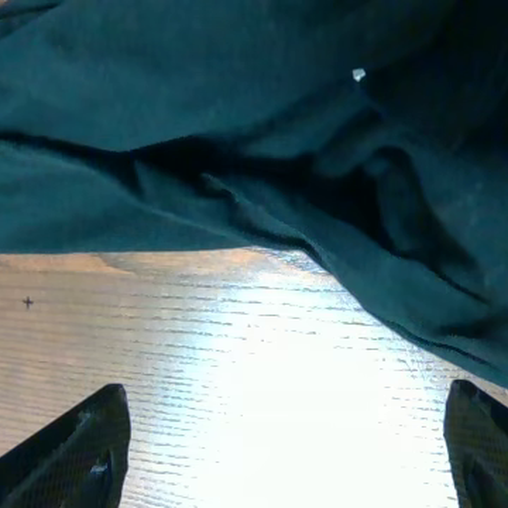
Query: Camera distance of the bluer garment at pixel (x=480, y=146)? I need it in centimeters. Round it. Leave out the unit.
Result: 16
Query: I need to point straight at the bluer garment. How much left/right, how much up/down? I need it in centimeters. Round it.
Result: 7 right / 4 up
